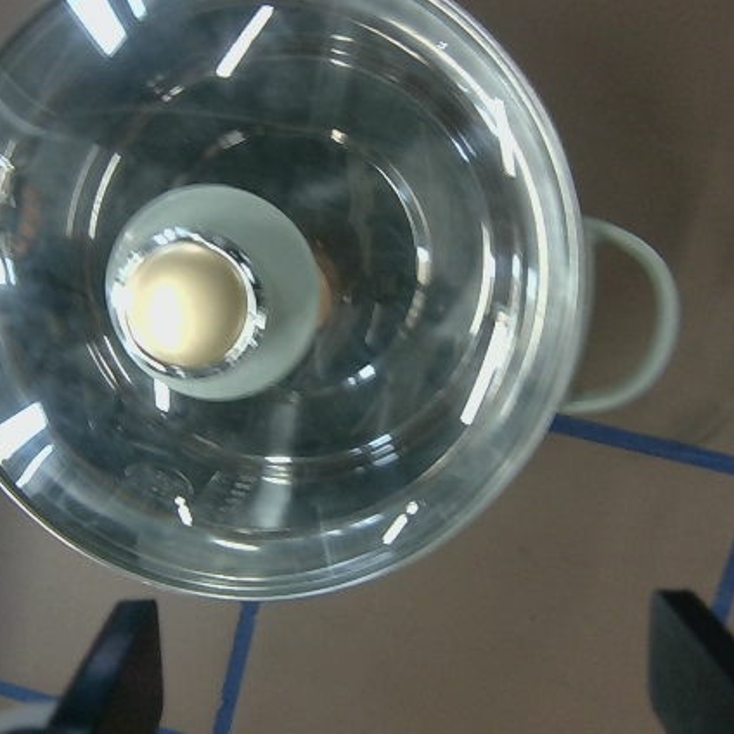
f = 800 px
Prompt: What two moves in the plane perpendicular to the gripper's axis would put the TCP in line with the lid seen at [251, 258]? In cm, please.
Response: 3.8 cm to the left, 6.9 cm up

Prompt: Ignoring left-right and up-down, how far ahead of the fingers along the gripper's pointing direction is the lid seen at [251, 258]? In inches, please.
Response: about 3.4 in

